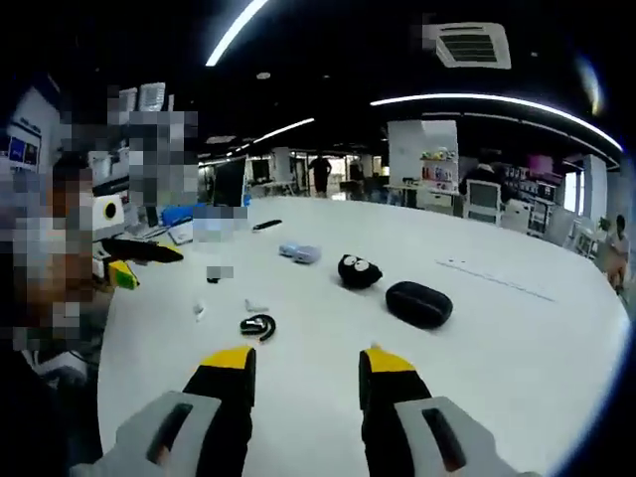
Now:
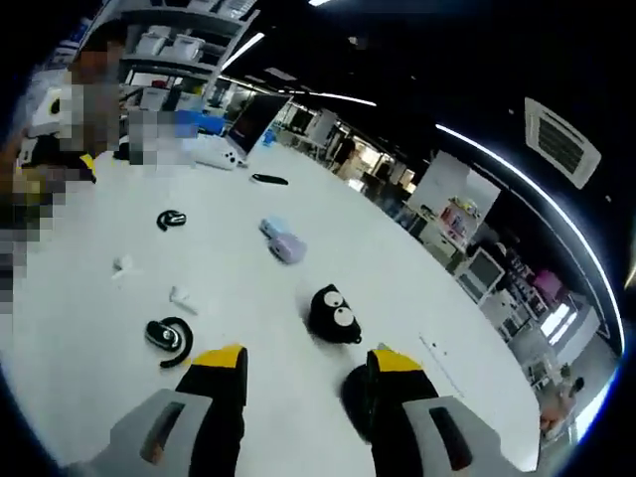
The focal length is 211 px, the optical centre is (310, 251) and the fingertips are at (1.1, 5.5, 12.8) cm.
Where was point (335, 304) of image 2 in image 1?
[352, 262]
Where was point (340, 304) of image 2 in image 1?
[355, 260]
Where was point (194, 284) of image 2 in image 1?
[257, 295]
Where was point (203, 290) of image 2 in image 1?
[264, 297]
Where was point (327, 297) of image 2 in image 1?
[346, 261]
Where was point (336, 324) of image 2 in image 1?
[358, 271]
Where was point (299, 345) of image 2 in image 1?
[342, 297]
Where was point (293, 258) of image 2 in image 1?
[314, 258]
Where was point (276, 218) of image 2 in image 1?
[288, 242]
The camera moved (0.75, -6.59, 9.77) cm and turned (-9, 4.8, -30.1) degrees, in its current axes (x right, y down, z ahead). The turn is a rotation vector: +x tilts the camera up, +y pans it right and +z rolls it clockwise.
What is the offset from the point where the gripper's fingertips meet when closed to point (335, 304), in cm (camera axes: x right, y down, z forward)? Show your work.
Match in image 1: (352, 262)
Lens distortion: small
Corrected for the turn = (352, 262) rotated by (9, -4.8, 30.1) degrees = (332, 245)
Parallax in y = 245 − 304 = -59 px
Pixels from centre = 245 − 251 = -6 px
Depth = (focal length × move down − pixels from centre × move ahead) ÷ parallax = (211 × (-6.59) − (-6) × 9.77) ÷ (-59) = (-1390.49 − (-58.62)) ÷ (-59) = -1331.87 ÷ (-59) = 22.6 cm
Right of the camera ≈ 2.8 cm
Down from the camera ≈ 5.8 cm
From the fingertips = (right, down, depth) − fingertips = (2.8, 5.8, 22.6) − (1.1, 5.5, 12.8) = (1.7, 0.3, 9.8) cm
Between the fingers? no
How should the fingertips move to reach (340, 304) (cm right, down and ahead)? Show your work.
Match in image 1: (355, 260)
Lens distortion: small
Corrected for the turn = (355, 260) rotated by (9, -4.8, 30.1) degrees = (336, 245)
Parallax in y = 245 − 304 = -59 px
Pixels from centre = 245 − 251 = -6 px
Depth = (focal length × move down − pixels from centre × move ahead) ÷ parallax = (211 × (-6.59) − (-6) × 9.77) ÷ (-59) = (-1390.49 − (-58.62)) ÷ (-59) = -1331.87 ÷ (-59) = 22.6 cm
Right of the camera ≈ 3.3 cm
Down from the camera ≈ 5.8 cm
From the fingertips = (right, down, depth) − fingertips = (3.3, 5.8, 22.6) − (1.1, 5.5, 12.8) = (2.2, 0.3, 9.8) cm
Between the fingers? no
